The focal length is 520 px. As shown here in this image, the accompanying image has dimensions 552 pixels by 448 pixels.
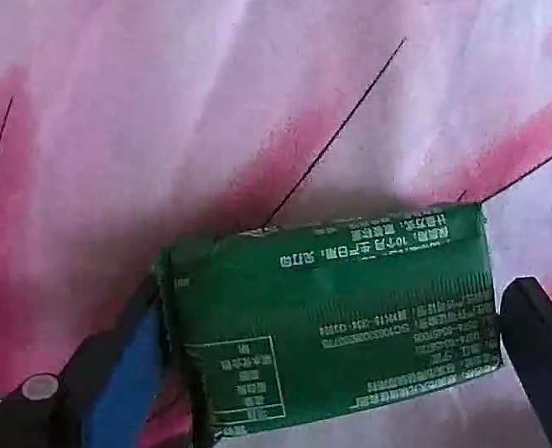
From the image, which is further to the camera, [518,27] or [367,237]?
[518,27]

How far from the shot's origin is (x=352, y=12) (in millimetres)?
129

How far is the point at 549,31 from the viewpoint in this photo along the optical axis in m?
0.13

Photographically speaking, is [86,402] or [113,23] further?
[113,23]

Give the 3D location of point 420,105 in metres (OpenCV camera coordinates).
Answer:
(0.038, -0.031, 0.130)

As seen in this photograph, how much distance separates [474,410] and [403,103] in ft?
0.29

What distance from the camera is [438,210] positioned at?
4.30 inches

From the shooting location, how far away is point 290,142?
0.13m

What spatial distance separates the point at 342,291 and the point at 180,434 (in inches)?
2.34

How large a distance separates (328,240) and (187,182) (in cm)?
4.0

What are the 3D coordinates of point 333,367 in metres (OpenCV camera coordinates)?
(0.012, 0.031, 0.106)

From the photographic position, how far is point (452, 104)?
0.13 meters

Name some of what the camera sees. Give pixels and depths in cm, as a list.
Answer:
- green snack packet (335, 315): 10.6 cm
- pink cherry-blossom cloth (256, 8): 12.8 cm

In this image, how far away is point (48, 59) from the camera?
12.1cm

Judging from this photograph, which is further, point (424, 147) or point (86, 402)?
point (424, 147)

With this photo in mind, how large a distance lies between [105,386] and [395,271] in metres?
0.06

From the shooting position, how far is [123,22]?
124 mm

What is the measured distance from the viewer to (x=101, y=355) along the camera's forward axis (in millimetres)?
91
